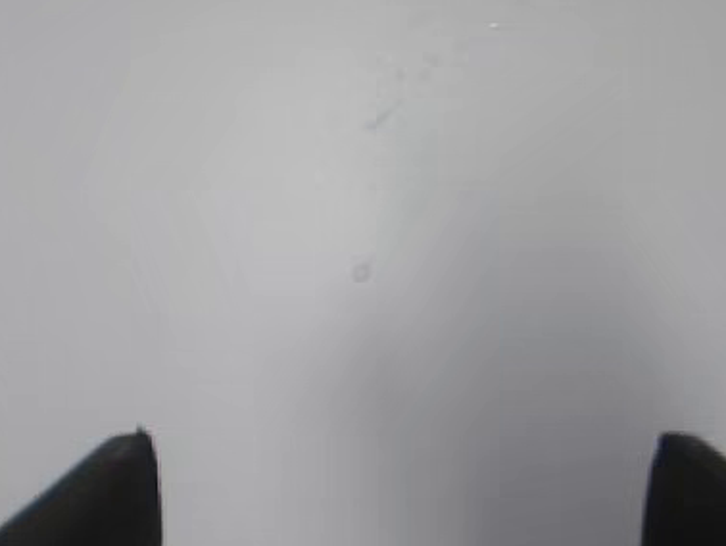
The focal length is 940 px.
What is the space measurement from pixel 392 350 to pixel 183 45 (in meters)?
0.12

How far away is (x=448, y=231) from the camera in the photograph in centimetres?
30.0

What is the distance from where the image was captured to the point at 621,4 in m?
0.29

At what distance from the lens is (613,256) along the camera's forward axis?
0.29 m

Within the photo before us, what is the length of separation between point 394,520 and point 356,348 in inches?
2.19

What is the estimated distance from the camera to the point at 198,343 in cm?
30.7

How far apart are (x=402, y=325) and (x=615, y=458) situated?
0.257ft

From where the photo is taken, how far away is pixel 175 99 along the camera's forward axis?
0.31 meters

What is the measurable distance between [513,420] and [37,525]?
220 mm

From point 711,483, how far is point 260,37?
23.7 cm

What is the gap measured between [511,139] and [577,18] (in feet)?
0.14

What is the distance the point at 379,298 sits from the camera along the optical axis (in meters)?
0.30

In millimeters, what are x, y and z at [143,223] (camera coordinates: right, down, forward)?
(-72, -16, 309)

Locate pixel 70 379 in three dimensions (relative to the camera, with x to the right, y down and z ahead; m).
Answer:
(-0.095, 0.035, 0.311)

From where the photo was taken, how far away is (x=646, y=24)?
294mm

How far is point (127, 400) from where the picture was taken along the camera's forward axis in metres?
0.31

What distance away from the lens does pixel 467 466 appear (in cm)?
29.9

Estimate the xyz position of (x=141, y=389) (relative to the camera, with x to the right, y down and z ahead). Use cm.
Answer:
(-7.2, 3.8, 30.9)
